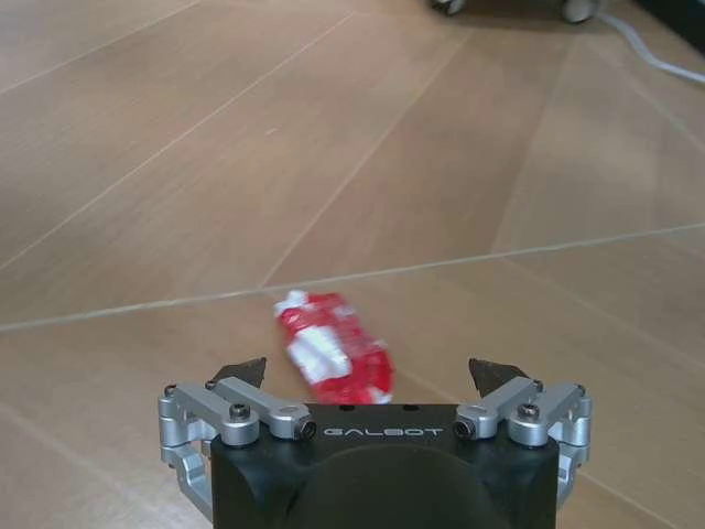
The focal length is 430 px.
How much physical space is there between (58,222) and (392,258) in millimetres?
240

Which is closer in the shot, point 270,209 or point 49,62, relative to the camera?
point 270,209

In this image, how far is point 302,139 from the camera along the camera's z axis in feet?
1.302

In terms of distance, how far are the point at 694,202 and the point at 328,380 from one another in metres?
0.476

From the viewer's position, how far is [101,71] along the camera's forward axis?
1.297ft

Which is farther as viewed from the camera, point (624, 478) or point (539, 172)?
point (539, 172)

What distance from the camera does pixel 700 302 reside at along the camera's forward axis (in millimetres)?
382

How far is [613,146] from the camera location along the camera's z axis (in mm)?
507

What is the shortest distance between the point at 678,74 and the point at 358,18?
0.517 m

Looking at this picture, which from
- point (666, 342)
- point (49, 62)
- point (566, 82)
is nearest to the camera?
point (666, 342)

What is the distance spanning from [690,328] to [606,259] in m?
0.085

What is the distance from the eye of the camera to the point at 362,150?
406mm

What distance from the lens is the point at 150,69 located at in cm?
41.1

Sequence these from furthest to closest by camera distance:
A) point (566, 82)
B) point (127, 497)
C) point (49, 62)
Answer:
point (566, 82), point (49, 62), point (127, 497)

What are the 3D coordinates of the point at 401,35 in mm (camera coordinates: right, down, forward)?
(71, -299, 555)

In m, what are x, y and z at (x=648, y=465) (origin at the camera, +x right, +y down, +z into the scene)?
(0.199, 0.132, 0.282)

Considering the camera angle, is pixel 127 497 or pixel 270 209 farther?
pixel 270 209

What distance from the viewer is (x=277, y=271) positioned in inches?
12.17

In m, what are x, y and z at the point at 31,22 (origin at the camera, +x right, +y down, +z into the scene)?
(-0.306, -0.237, 0.416)

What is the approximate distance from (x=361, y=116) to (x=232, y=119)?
128 mm

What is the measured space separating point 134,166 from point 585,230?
0.401 metres

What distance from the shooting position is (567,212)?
417 mm

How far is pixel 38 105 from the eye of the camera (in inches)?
13.99
